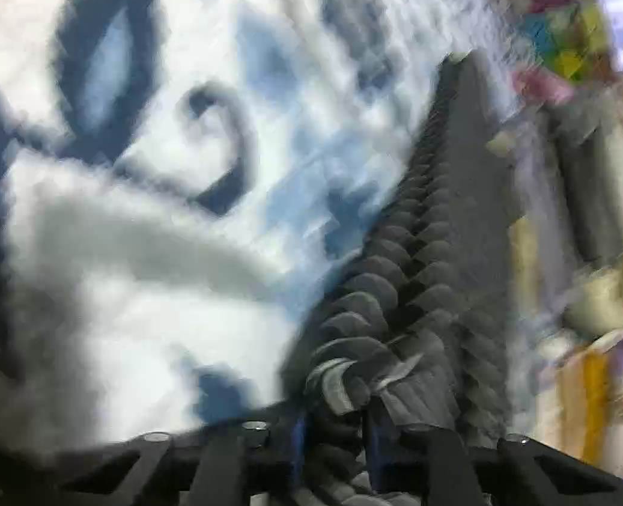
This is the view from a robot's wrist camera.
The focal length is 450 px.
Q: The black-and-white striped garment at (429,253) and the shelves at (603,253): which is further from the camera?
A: The shelves lies farther out.
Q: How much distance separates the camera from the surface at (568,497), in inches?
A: The surface at (568,497) sits about 2.3 inches away.
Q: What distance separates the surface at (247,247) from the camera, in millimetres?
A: The depth is 131 millimetres.
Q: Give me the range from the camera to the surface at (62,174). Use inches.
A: 3.4 inches from the camera.
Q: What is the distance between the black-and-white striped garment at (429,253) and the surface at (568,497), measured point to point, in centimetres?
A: It's about 13.2 centimetres.
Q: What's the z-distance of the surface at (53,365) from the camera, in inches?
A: Roughly 3.2 inches from the viewpoint.
